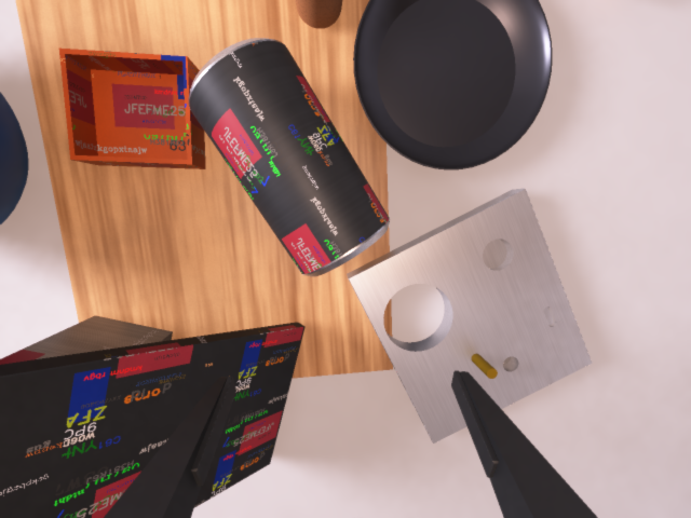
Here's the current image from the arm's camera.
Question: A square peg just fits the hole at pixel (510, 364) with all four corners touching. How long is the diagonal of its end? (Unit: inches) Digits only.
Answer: 0.5

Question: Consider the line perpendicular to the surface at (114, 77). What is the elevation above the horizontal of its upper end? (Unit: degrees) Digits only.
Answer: 88

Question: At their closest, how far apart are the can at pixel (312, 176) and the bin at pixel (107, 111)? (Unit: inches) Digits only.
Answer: 0.3

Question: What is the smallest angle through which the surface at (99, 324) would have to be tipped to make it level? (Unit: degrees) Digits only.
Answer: 90

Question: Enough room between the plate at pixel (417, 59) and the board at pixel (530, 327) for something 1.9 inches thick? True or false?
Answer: false

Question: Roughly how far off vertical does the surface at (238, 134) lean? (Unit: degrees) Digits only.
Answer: 62

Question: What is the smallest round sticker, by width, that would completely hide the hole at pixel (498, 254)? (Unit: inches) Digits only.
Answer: 0.9

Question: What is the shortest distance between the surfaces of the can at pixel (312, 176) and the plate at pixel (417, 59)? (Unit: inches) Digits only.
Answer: 1.1

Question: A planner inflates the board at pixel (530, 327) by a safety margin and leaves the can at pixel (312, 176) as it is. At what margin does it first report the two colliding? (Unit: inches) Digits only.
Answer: 0.7

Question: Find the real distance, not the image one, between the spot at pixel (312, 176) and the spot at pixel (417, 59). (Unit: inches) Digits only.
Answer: 5.0

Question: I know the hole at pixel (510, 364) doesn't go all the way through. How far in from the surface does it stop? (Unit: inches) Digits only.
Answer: 0.4

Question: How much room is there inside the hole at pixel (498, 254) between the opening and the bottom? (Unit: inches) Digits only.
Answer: 0.3

